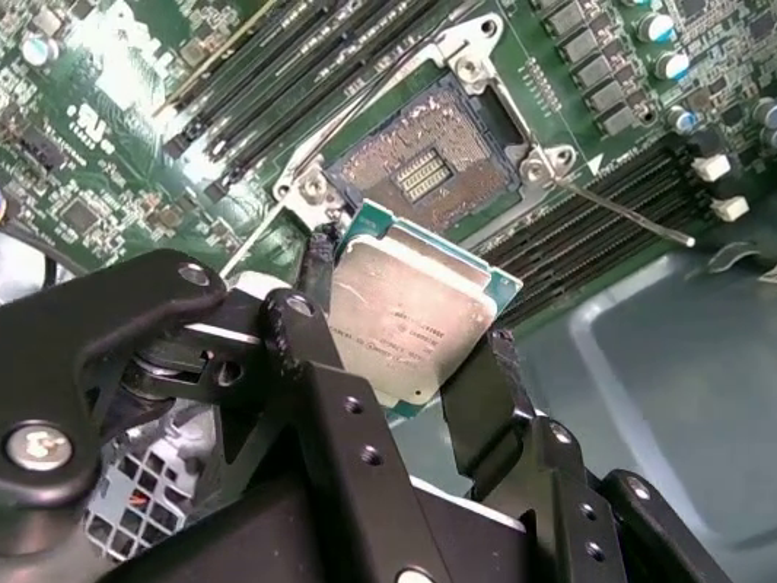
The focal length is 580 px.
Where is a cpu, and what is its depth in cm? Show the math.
Location: (410, 311)
Opposite edges: (332, 276), (469, 352)
Apparent span = sqrt((469 - 332)**2 + (352 - 276)**2) = 157 px
True span ~ 4.2 cm
Depth = focal length * true span / apparent span = 580 * 4.2 / 157 = 15.5 cm
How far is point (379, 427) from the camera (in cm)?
8.6
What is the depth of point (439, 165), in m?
0.221
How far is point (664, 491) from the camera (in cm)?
17.7
